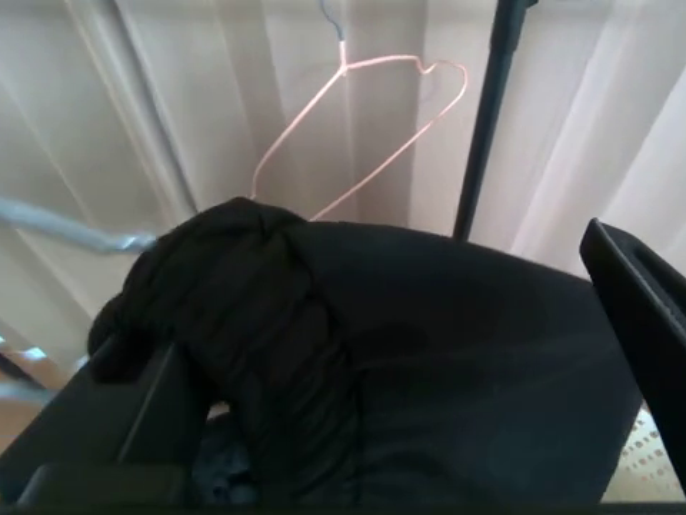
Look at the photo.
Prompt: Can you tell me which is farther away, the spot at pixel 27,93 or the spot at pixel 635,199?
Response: the spot at pixel 635,199

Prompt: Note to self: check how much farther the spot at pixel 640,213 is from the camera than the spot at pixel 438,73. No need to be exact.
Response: 0.20 metres

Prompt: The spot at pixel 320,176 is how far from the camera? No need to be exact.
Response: 0.86 metres

